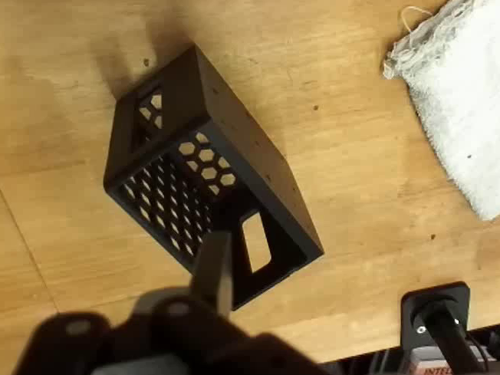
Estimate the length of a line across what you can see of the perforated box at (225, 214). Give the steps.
True size ≈ 17.9 cm
Edges: (130, 91), (278, 282)
Size in the image = √((278 − 130)² + (282 − 91)²) = 242 px
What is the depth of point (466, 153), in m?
0.514
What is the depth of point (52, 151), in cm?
45.6
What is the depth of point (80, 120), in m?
0.448
